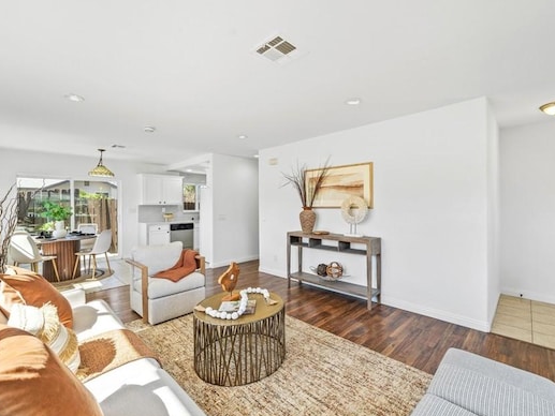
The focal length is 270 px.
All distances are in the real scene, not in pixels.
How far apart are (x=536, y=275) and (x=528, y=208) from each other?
92 cm

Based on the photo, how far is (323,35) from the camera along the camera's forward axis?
176 centimetres

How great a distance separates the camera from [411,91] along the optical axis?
8.48 feet

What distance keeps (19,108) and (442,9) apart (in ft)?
13.9

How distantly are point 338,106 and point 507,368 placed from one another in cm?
269

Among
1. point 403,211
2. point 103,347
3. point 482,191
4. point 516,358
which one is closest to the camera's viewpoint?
point 103,347

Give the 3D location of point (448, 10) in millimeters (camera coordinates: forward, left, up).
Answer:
(1468, -984, 1138)

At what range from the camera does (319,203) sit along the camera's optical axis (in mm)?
4358

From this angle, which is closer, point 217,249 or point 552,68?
point 552,68

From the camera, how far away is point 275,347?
2367 mm

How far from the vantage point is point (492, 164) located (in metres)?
2.90

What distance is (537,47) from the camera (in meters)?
1.76

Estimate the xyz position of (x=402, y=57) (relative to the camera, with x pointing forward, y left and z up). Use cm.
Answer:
(198, -95, 114)

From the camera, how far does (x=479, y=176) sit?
270cm

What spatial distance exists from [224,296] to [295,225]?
8.13ft

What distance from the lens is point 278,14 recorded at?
1581 millimetres

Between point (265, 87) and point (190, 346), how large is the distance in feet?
8.33

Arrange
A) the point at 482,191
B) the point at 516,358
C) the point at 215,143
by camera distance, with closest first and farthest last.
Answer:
the point at 516,358 → the point at 482,191 → the point at 215,143

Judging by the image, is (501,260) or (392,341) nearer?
(392,341)

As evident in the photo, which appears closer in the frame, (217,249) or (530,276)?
(530,276)

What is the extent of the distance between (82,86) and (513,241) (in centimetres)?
554

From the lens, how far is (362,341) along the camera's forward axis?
2634mm

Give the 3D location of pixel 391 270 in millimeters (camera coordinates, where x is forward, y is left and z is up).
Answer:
(3489, -1511, -825)
